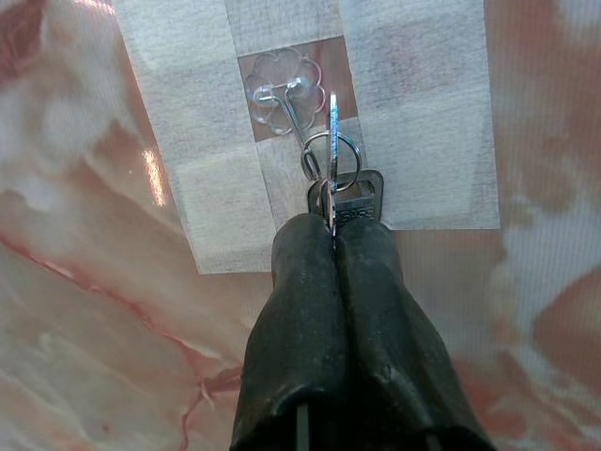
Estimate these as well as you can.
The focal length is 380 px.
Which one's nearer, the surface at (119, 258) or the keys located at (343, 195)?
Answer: The keys located at (343, 195).
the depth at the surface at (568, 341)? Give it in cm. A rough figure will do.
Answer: Roughly 13 cm.
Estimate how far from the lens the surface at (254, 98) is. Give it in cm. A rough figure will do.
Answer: Roughly 11 cm.
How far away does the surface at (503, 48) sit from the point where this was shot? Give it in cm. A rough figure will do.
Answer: Roughly 10 cm.
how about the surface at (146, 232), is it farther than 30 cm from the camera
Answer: Nope.
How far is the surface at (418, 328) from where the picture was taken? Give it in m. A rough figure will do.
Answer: Roughly 0.06 m.
